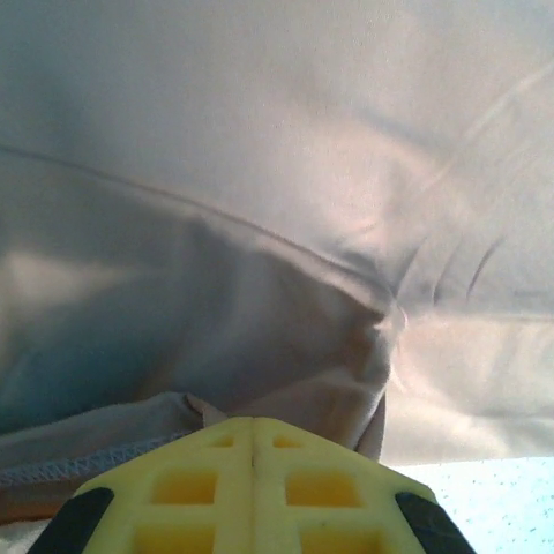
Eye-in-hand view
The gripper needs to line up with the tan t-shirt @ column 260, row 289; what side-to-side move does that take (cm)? right 0.2 cm
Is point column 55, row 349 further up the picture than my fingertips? yes
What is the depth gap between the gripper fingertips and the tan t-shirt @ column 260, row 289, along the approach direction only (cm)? 6.7 cm
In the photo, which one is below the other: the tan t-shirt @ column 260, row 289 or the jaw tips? the jaw tips
